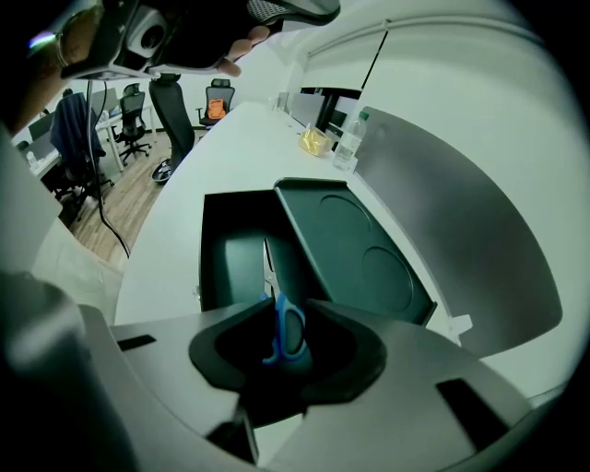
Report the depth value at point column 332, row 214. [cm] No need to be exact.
Close to 19 cm.

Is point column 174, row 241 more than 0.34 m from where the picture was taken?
No

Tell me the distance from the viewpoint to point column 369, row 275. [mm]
Close to 140 mm.

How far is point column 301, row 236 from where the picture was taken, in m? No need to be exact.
Roughly 0.15 m from the viewpoint.

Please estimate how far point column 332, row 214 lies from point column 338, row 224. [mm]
It comes to 18 mm.

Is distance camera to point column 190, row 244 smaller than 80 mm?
No

